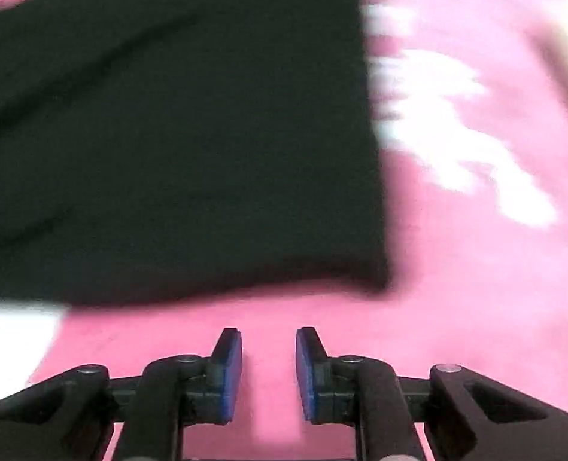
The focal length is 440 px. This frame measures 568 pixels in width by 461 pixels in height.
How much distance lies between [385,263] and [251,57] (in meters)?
0.147

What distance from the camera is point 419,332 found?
19.7 cm

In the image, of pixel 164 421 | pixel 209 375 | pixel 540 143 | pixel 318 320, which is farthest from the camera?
pixel 540 143

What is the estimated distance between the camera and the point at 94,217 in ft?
0.713

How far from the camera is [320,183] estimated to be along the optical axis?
0.224m

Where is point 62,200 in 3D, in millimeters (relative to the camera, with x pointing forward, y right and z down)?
(221, -119, -17)

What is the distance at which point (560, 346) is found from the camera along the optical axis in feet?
0.637

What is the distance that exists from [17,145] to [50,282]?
95mm

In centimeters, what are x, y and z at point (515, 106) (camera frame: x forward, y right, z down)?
(24.9, 14.7, -7.8)

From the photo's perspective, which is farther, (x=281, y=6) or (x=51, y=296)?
(x=281, y=6)

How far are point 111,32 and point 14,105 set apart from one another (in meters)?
0.081

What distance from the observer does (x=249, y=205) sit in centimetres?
22.0

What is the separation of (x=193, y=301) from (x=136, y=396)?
4.95 inches

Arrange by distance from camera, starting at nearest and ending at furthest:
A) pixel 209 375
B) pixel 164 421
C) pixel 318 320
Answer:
pixel 164 421 → pixel 209 375 → pixel 318 320

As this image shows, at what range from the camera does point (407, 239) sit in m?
0.215

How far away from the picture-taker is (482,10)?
0.279m

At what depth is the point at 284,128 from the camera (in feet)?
0.778

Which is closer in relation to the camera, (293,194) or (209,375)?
(209,375)

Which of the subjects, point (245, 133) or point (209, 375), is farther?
point (245, 133)

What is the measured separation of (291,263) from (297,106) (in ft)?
0.300

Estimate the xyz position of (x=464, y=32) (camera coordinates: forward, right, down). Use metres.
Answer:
(0.271, 0.126, -0.137)

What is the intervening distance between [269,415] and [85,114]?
7.73 inches

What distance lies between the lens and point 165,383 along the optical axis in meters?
0.082
